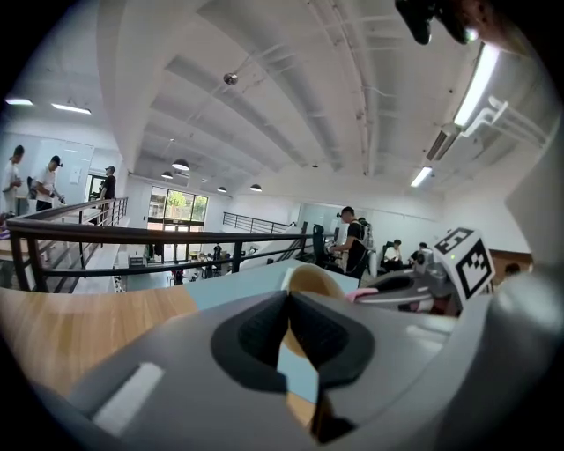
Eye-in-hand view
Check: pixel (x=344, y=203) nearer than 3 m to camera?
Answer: no
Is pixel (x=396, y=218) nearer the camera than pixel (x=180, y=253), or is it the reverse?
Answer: pixel (x=396, y=218)
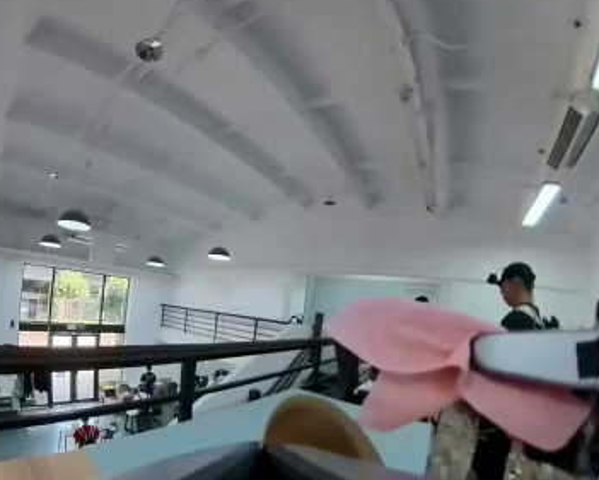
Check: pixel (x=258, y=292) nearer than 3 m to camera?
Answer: no
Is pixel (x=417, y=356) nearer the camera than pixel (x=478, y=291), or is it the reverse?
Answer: pixel (x=417, y=356)
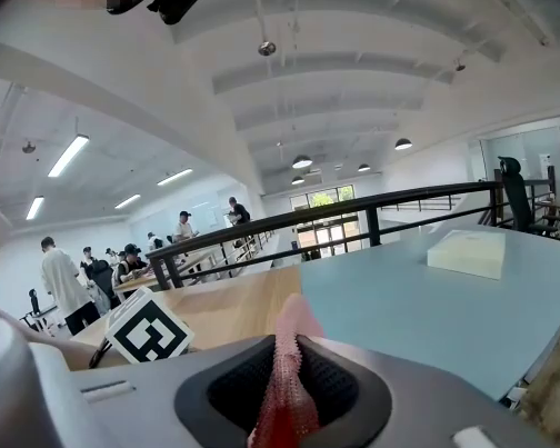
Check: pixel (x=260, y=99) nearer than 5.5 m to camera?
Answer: yes
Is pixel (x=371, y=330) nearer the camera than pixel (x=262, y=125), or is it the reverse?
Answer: pixel (x=371, y=330)
